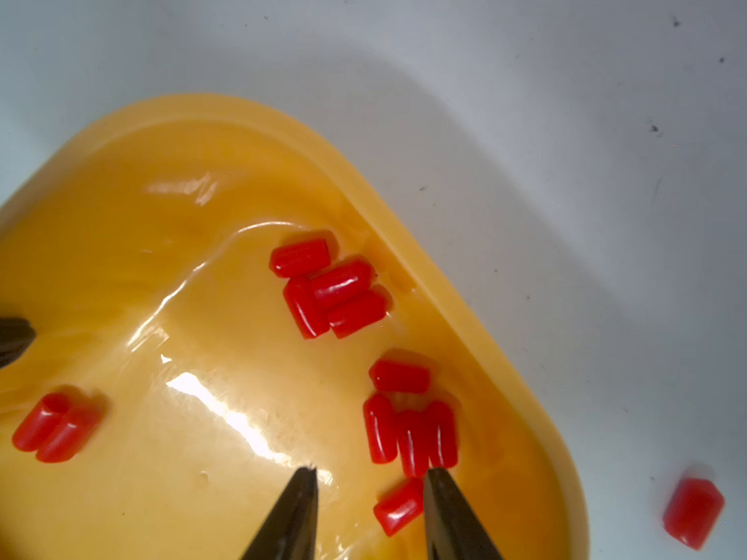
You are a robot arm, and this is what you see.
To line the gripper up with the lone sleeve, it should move 130 mm right and 42 mm down.
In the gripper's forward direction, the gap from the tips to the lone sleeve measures 20 mm.
